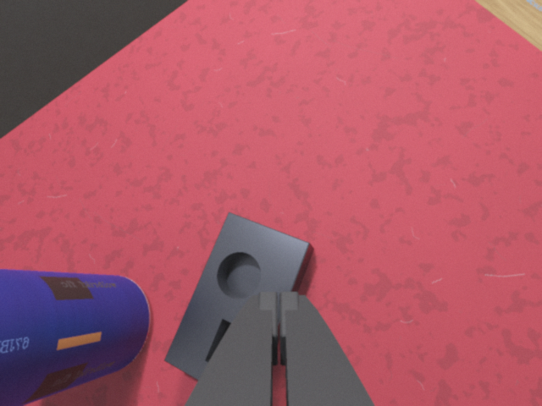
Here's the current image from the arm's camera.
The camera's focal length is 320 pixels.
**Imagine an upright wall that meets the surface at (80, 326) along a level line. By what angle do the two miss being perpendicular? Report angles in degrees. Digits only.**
90

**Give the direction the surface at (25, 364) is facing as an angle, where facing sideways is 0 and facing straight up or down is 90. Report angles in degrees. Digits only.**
0

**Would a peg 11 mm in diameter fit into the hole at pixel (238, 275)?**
Yes.

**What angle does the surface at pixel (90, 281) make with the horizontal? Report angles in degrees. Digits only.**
90

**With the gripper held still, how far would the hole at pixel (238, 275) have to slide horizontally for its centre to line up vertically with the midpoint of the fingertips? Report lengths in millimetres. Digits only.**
27

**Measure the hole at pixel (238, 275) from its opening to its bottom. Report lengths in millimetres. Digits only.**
13

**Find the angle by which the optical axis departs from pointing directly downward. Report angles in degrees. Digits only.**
19

